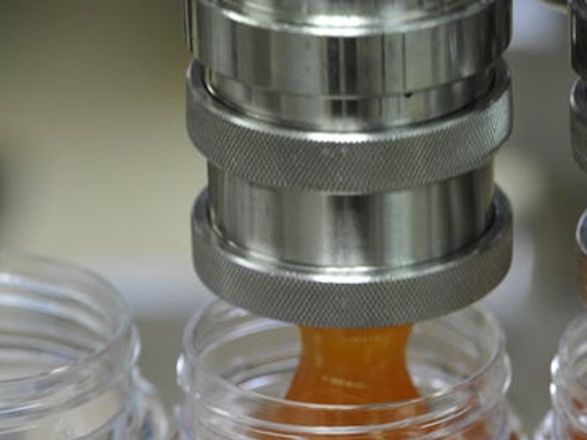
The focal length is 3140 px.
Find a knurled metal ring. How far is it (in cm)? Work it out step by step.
Location: (347, 149)
Edge pixels: (189, 136), (499, 145)
Span in pixels = √((499 − 189)² + (145 − 136)²) = 310 px
Physical span ≈ 5.9 cm
Depth = focal length × physical span ÷ span in pixels = 3140 × 5.9 ÷ 310 = 59.8 cm
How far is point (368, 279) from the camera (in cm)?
61.0
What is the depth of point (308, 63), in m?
0.591
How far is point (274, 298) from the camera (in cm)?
61.5
